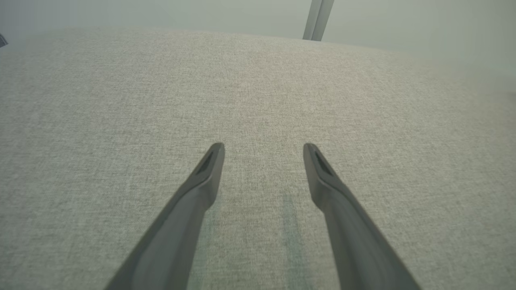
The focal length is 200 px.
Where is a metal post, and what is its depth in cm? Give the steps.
Position in the image: (318, 18)
Edge pixels: (307, 17), (327, 22)
Size in pixels = sqrt((327 - 307)^2 + (22 - 17)^2) = 21 px
Physical size ≈ 6.6 cm
Distance from the camera = focal length * physical size / size in pixels = 200 * 6.6 / 21 = 62.9 cm
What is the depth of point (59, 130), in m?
0.14
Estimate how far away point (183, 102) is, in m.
0.18
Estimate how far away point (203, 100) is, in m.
0.18
